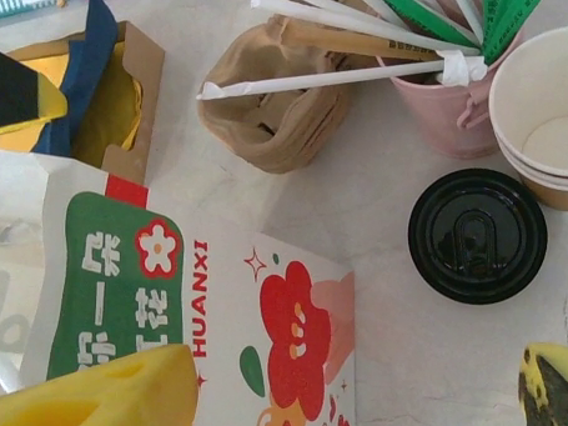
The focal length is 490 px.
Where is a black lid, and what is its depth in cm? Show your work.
Position in the image: (477, 236)
Edge pixels: (408, 236), (547, 236)
Size in pixels = 547 - 408 = 139 px
True size: about 9.0 cm
Distance from the camera = focal length * true size / size in pixels = 490 * 9.0 / 139 = 31.7 cm
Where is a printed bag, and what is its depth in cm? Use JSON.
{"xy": [241, 320], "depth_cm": 23.8}
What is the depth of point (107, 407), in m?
0.067
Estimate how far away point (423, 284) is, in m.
0.372
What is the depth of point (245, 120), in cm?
42.6
